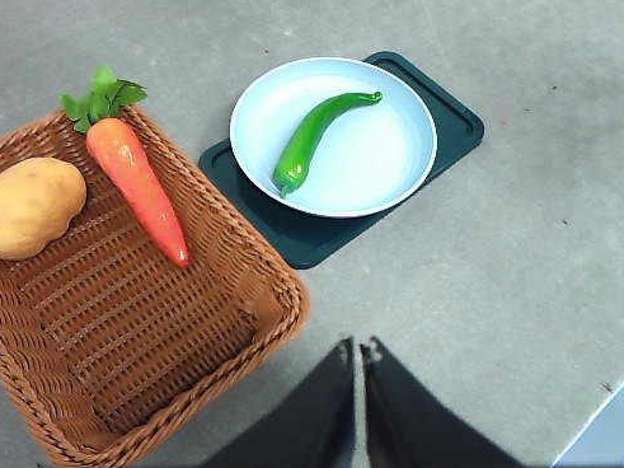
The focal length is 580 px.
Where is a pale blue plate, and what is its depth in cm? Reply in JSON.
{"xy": [392, 176], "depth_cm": 56.9}
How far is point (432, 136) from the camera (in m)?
0.58
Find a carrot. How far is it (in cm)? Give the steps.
Pixel: (137, 187)
Opposite edges: (93, 81), (186, 244)
Apparent span = √((186 - 93)² + (244 - 81)²) = 188 px
Physical span ≈ 15.3 cm
Distance from the camera = focal length · physical span / apparent span = 580 · 15.3 / 188 = 47.2 cm
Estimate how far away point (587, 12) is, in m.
0.74
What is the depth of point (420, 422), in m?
0.09
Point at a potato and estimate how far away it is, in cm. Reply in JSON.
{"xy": [28, 207], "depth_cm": 44.2}
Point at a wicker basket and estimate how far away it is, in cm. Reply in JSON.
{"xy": [135, 352], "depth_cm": 44.3}
